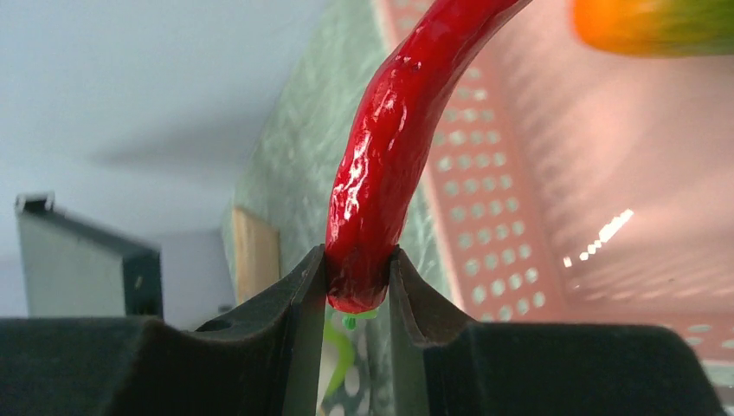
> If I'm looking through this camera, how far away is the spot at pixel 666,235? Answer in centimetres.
The spot at pixel 666,235 lies at roughly 18.6 cm from the camera.
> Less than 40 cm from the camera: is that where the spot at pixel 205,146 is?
no
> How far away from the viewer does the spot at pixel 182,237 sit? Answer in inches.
The spot at pixel 182,237 lies at roughly 37.1 in from the camera.
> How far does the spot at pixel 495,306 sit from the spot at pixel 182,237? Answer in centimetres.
Straight-line distance, the spot at pixel 182,237 to the spot at pixel 495,306: 91.9 cm.
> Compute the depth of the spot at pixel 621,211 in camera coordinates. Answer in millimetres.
The z-distance from the camera to the spot at pixel 621,211 is 202 mm.
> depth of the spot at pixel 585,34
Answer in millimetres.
The camera is separated from the spot at pixel 585,34 by 169 mm.
